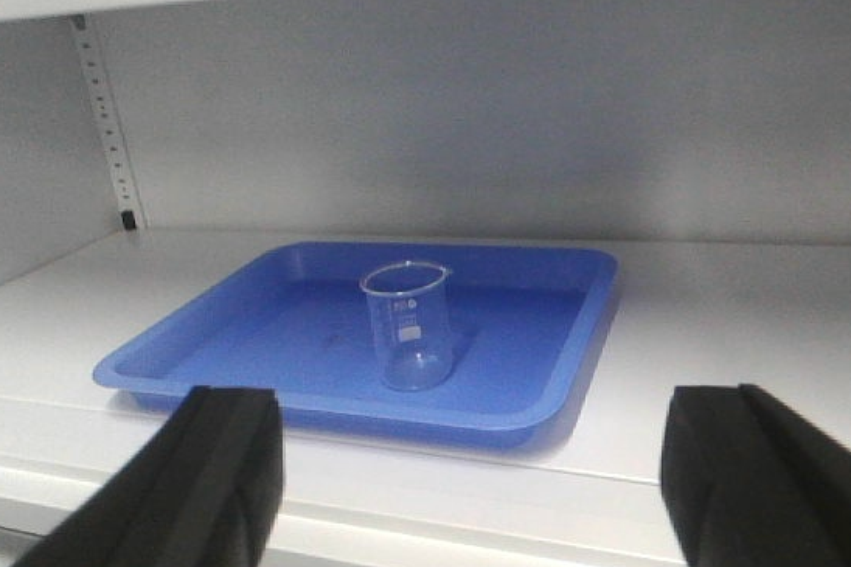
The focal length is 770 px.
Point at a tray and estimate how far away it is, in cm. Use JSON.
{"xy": [281, 326], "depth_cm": 63.7}
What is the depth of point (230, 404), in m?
0.108
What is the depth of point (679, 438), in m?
0.106
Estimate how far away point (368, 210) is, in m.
0.846
